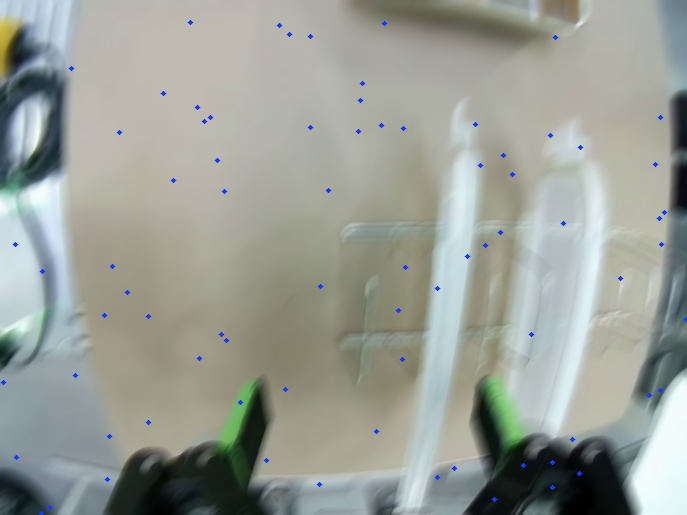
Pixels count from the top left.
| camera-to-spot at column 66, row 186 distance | 27.3 centimeters |
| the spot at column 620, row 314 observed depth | 30.6 centimeters |
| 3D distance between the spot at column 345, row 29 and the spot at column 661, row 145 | 30.9 centimeters |
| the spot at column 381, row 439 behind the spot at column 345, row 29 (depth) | 6.3 centimeters |
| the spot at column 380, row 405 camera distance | 31.4 centimeters |
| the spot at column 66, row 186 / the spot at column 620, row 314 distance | 51.1 centimeters |
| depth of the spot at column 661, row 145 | 27.7 centimeters |
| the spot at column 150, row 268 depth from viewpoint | 28.9 centimeters |
